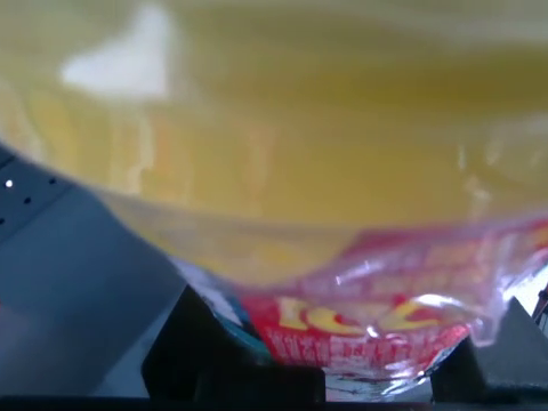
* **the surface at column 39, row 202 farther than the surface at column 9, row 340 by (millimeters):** 48
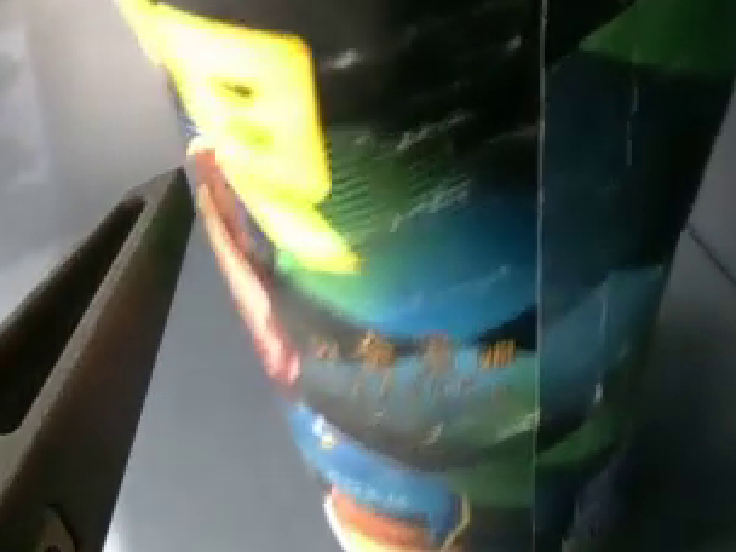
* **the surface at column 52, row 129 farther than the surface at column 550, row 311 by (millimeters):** 186
